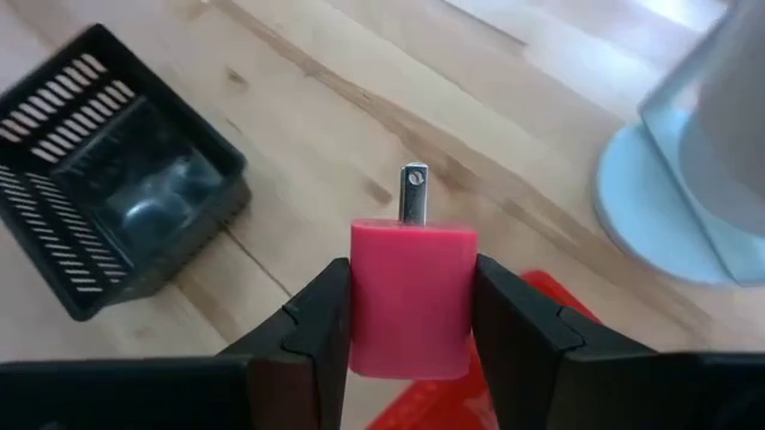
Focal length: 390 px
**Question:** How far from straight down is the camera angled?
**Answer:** 19°

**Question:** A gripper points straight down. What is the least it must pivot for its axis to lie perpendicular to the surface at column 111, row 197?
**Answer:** 2°

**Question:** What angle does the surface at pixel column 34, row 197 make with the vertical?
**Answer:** 11°

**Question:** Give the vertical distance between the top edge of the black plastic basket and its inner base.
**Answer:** 5.2cm

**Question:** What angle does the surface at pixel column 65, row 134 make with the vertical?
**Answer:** 11°

